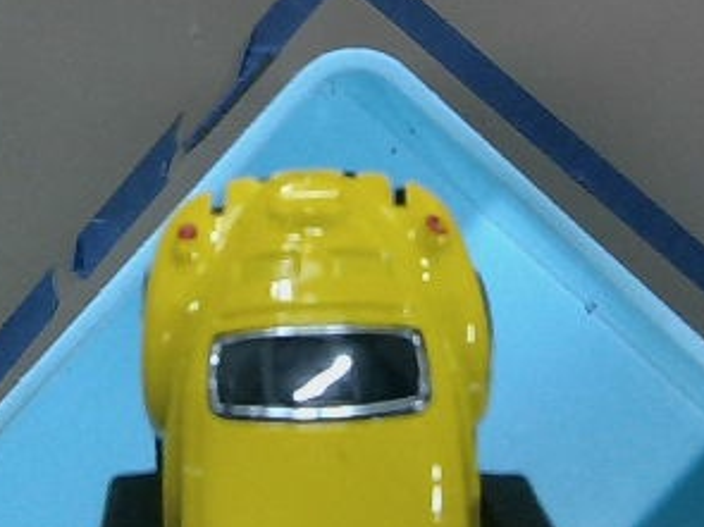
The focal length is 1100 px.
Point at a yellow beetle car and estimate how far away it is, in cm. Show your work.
Position in the image: (318, 323)
Edges: (161, 441), (473, 441)
Span in pixels = 473 - 161 = 312 px
True span ≈ 4.1 cm
Depth = focal length × true span / span in pixels = 1100 × 4.1 / 312 = 14.5 cm
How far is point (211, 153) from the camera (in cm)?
31.4
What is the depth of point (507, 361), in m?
0.315
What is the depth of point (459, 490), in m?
0.139
